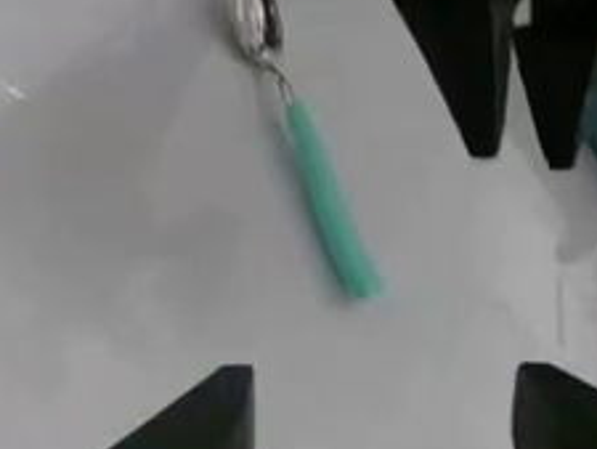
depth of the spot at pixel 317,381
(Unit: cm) 39.2 cm
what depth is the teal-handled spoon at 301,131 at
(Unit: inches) 17.5 in
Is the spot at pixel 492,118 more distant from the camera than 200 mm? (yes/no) yes
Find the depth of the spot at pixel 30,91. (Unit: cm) 34.2 cm
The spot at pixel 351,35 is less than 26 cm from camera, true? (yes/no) no
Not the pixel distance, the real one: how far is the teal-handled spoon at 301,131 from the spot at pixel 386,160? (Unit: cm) 7.9 cm
